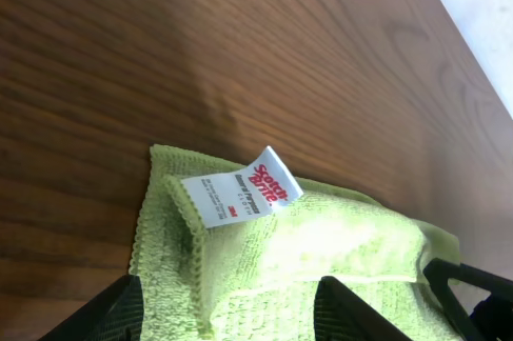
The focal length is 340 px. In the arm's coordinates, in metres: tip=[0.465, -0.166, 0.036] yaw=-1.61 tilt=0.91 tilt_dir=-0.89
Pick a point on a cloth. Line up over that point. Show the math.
Cloth: pixel (231, 276)
Spot straight below the gripper: (148, 272)
Error right in the picture ≈ 0.029 m
Error up in the picture ≈ -0.004 m
Picture right, in the arm's axes = (cos(yaw), sin(yaw)) = (cos(-1.61), sin(-1.61)) = (-0.039, -0.999)
Picture up, in the arm's axes = (-sin(yaw), cos(yaw)) = (0.999, -0.039)
Move = error right × picture right + error up × picture up = 0.029 × (-0.039, -0.999) + (-0.004) × (0.999, -0.039) = (-0.005, -0.029) m
Goal = tip + move = (0.465, -0.166) + (-0.005, -0.029) = (0.460, -0.195) m
Length of the move = √((-0.005)² + (-0.029)²) = 0.029 m
Already lined up (within 0.02 m)? 0.029 ≥ 0.02, so no
